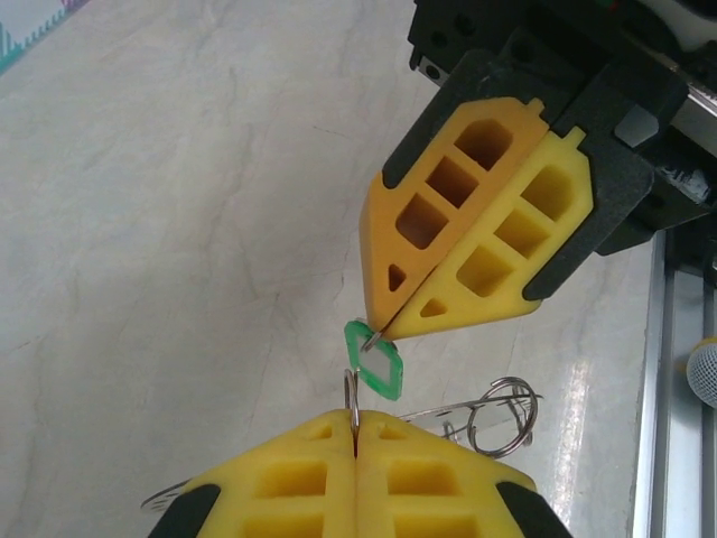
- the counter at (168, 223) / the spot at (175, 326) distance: 10.2 centimetres
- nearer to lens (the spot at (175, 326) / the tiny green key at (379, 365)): the tiny green key at (379, 365)
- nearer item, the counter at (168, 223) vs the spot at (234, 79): the counter at (168, 223)
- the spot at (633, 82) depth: 9.6 centimetres
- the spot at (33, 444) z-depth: 30.5 centimetres
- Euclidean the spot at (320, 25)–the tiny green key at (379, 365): 53.0 centimetres
